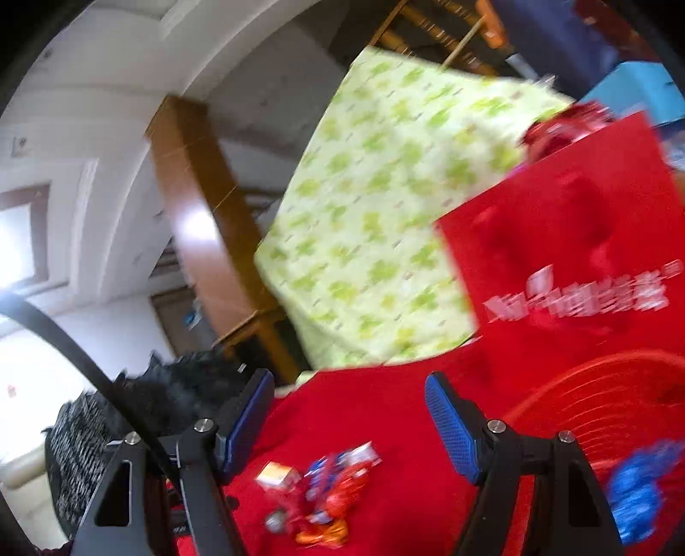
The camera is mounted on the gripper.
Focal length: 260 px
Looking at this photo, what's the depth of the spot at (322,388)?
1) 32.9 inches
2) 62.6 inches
1
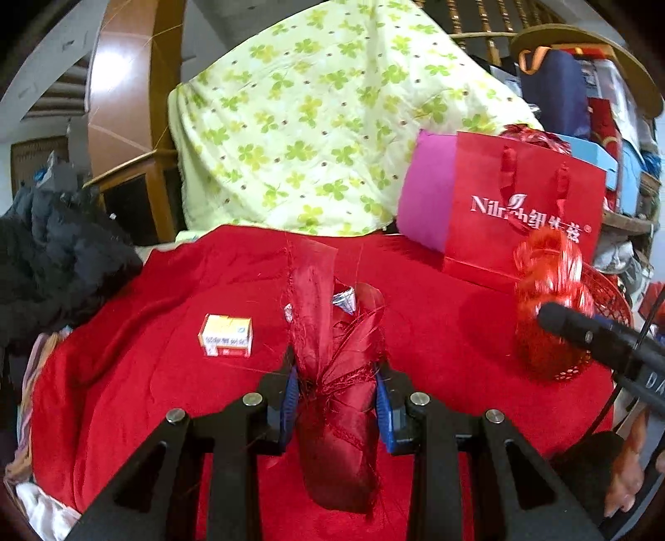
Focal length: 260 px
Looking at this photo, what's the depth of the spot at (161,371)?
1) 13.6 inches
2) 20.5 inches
1
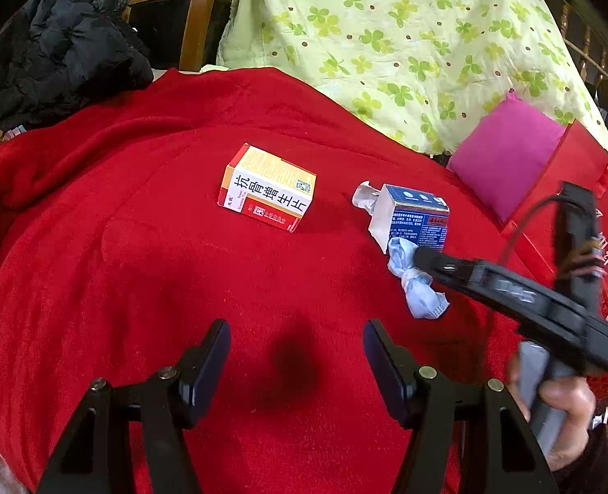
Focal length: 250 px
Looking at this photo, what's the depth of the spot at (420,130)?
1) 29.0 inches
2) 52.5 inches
1
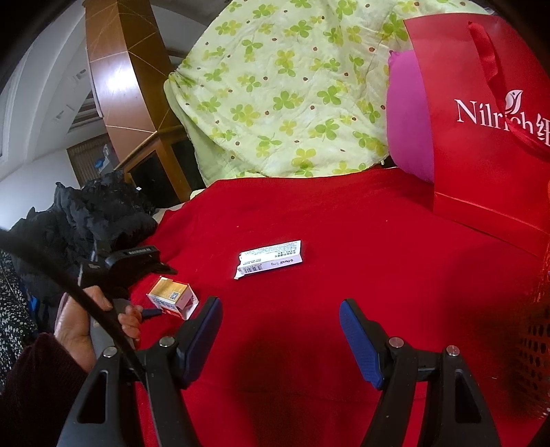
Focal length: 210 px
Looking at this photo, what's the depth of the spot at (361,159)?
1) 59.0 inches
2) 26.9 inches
2
